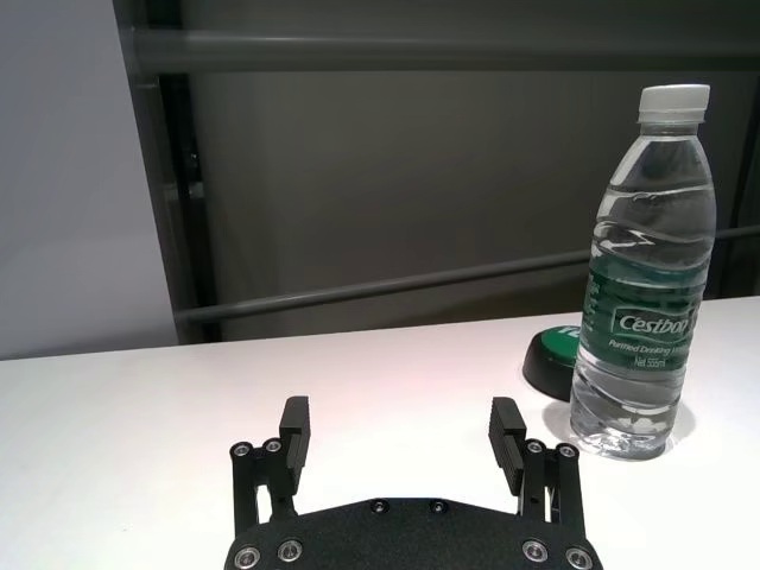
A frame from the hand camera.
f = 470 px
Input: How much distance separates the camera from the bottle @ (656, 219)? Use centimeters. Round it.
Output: About 25 cm.
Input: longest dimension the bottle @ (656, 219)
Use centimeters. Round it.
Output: Best guess, 22 cm.
